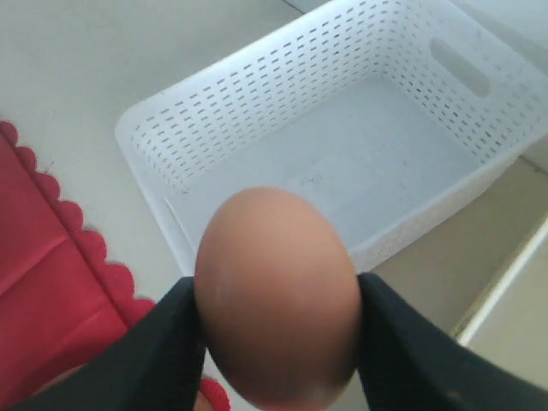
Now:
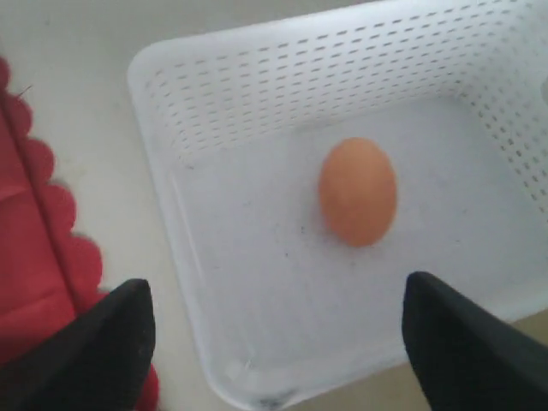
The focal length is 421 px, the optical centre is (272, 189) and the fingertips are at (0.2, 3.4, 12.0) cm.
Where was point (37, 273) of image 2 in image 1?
[87, 296]
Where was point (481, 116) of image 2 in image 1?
[402, 84]
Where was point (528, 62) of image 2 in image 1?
[414, 33]
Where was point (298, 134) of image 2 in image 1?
[262, 142]
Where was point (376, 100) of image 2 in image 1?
[314, 98]
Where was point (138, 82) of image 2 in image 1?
[124, 139]
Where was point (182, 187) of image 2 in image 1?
[181, 208]
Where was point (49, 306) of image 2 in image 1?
[100, 317]
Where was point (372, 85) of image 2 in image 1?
[305, 88]
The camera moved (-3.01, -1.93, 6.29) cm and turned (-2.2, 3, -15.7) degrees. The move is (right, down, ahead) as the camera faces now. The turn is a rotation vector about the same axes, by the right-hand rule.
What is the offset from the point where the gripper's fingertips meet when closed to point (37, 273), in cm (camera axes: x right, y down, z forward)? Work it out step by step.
In image 1: (87, 296)
Lens distortion: small
With the camera's turn undone = (87, 296) rotated by (2.2, -3, 15.7) degrees = (41, 224)
Disparity in y = 224 - 273 = -49 px
Pixels from centre = 224 - 189 = 35 px
Depth = (focal length · move down - pixels from centre · move ahead) / disparity = (421 · (-1.93) - 35 · 6.29) / (-49) = (-812.53 - 220.15) / (-49) = -1032.68 / (-49) = 21.1 cm
Right of the camera = (x - centre x) · depth / focal length = (37 - 272) · 21.1 / 421 = -11.8 cm
Down from the camera = (y - centre y) · depth / focal length = (273 - 189) · 21.1 / 421 = 4.2 cm
From the fingertips = (right, down, depth) - fingertips = (-11.8, 4.2, 21.1) - (0.2, 3.4, 12.0) = (-12.0, 0.8, 9.1) cm
Is that point where the fingertips would close? no
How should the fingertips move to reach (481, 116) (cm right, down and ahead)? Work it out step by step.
In image 1: (402, 84)
Lens distortion: small
With the camera's turn undone = (402, 84) rotated by (2.2, -3, 15.7) degrees = (405, 105)
Disparity in x = 405 - 481 = -76 px
Pixels from centre = 405 - 272 = 133 px
Depth = (focal length · move right - pixels from centre · move ahead) / disparity = (421 · (-3.01) - 133 · 6.29) / (-76) = (-1267.21 - 836.57) / (-76) = -2103.78 / (-76) = 27.7 cm
Right of the camera ≈ 13.6 cm
Down from the camera ≈ -4.8 cm
From the fingertips = (right, down, depth) - fingertips = (13.6, -4.8, 27.7) - (0.2, 3.4, 12.0) = (13.4, -8.2, 15.7) cm
Is that point where the fingertips would close? no
